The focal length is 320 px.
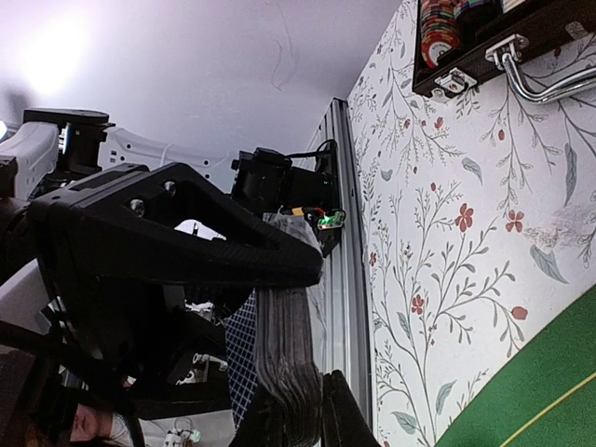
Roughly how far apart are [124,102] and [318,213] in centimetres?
51.3

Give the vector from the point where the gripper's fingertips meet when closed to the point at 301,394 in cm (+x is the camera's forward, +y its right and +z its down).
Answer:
(-2.1, -0.1, -0.9)

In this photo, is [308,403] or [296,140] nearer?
[308,403]

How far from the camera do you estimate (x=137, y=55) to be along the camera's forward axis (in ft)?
1.68

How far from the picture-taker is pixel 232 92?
0.59m

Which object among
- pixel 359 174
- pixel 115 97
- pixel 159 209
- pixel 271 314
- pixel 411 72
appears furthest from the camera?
pixel 115 97

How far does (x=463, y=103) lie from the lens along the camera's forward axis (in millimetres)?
224

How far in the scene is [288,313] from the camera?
0.306ft

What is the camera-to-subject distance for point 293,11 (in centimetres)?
44.9

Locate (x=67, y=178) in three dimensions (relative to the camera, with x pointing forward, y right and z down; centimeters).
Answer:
(34.8, -31.4, -5.8)

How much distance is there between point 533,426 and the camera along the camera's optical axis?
0.10 meters

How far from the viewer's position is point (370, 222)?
0.34 m

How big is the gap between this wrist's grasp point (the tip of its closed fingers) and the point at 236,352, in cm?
2.6

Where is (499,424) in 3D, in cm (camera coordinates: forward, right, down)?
(12.5, 10.9, 11.1)

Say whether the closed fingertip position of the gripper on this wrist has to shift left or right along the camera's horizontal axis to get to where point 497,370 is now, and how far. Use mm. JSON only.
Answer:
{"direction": "right", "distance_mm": 111}

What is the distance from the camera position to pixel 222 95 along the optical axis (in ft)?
1.96

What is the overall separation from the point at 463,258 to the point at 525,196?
2.46 inches

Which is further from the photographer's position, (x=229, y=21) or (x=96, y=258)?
(x=229, y=21)

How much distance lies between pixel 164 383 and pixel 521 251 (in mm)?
193

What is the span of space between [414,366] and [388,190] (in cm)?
17.7

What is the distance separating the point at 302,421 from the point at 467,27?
0.879 ft

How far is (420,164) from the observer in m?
0.27

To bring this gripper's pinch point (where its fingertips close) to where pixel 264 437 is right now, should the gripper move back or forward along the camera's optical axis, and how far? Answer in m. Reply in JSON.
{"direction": "back", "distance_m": 0.035}

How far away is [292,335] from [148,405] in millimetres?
77

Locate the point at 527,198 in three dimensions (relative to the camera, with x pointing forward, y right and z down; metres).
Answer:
(0.153, 0.134, -0.013)

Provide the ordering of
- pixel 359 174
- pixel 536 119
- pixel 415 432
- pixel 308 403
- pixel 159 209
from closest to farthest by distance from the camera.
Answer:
pixel 308 403 < pixel 159 209 < pixel 536 119 < pixel 415 432 < pixel 359 174
